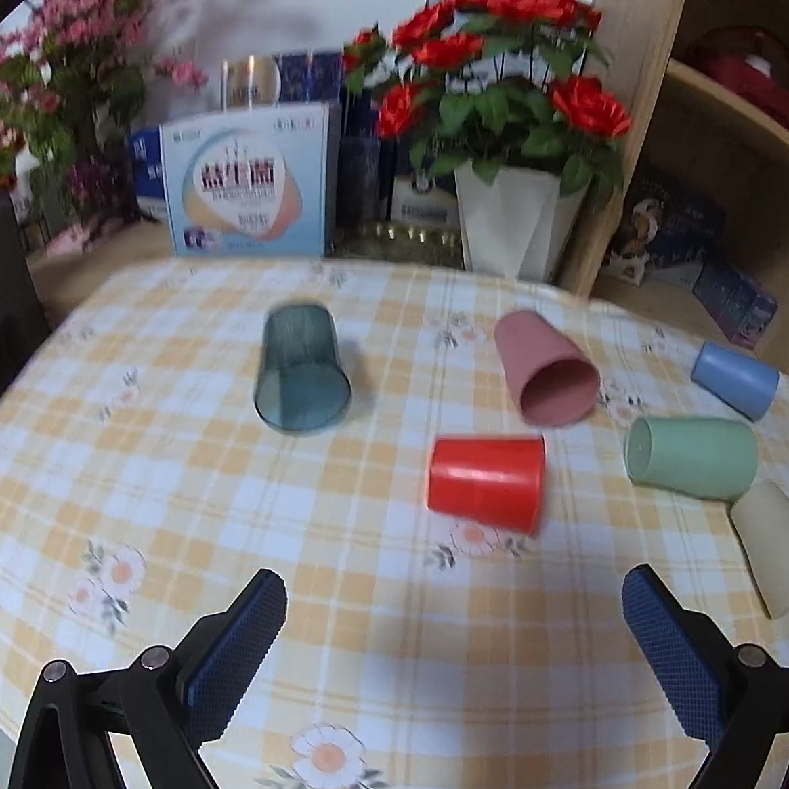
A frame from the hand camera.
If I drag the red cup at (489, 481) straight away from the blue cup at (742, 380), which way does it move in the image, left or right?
Left.

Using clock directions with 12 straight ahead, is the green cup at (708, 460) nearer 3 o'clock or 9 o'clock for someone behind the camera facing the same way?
3 o'clock.

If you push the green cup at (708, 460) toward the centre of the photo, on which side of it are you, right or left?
Right.

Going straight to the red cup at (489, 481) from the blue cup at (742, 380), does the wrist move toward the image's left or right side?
Left.

